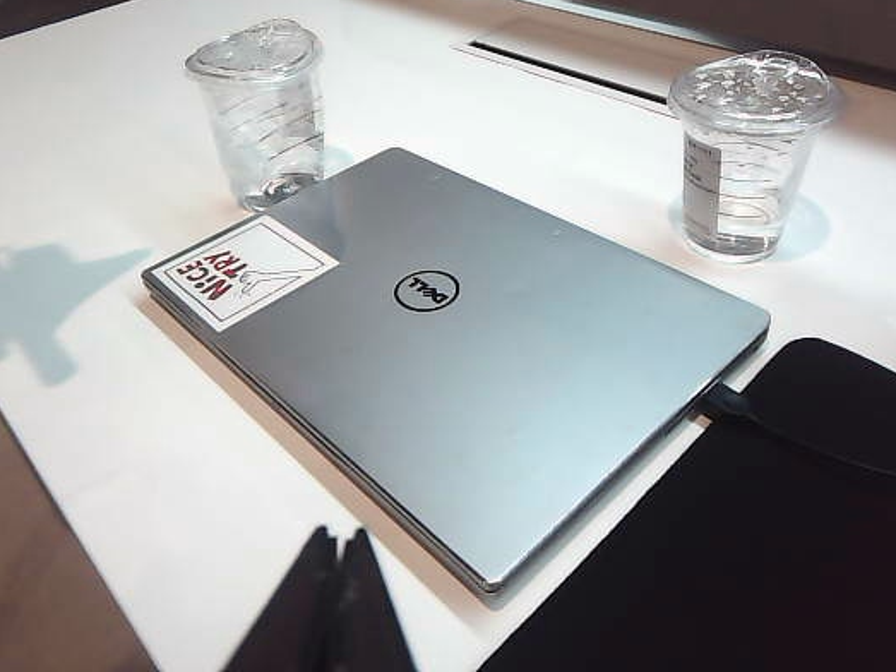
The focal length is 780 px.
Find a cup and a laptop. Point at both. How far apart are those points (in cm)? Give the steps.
Cup: at (259, 108), depth ≈ 54.8 cm
Laptop: at (461, 347), depth ≈ 43.2 cm
Gap in the image plane ≈ 20.5 cm
Depth gap = 54.8 - 43.2 = 11.6 cm
Total distance = √(gap in the image plane² + depth gap²) = √(20.5² + 11.6²) = 23.6 cm
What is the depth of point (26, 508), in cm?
118.3
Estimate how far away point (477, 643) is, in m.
0.314
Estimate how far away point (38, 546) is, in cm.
112.6
